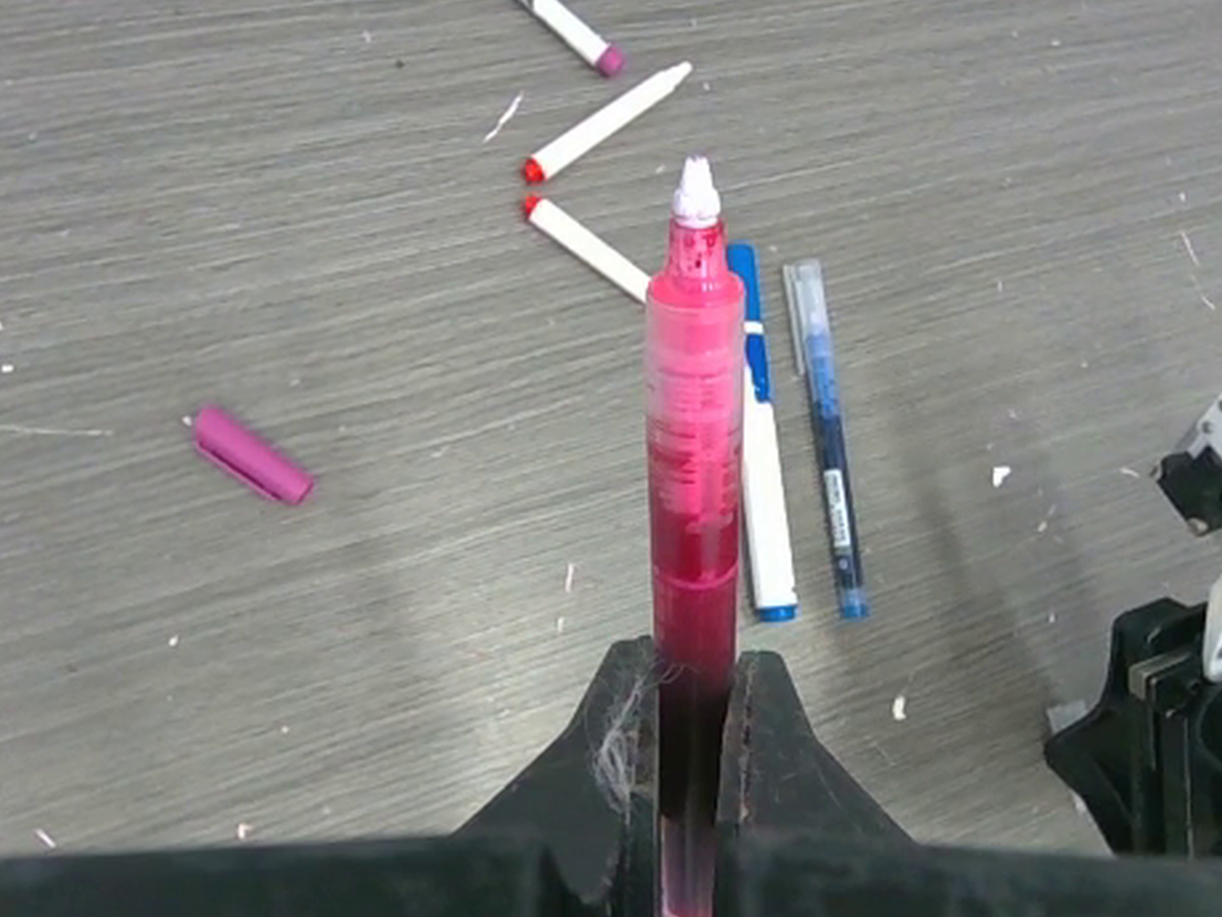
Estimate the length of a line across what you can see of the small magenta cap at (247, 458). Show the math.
True size ≈ 4.2 cm
Edges: (194, 419), (301, 498)
Size in pixels = √((301 - 194)² + (498 - 419)²) = 133 px
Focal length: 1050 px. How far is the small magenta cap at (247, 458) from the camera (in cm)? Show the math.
Depth = focal length × true size / size in pixels = 1050 × 4.2 / 133 = 33.2 cm
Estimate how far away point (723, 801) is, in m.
0.092
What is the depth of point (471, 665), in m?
0.361
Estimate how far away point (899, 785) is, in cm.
40.2
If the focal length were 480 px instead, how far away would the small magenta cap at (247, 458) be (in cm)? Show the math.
Depth = focal length × true size / size in pixels = 480 × 4.2 / 133 = 15.2 cm
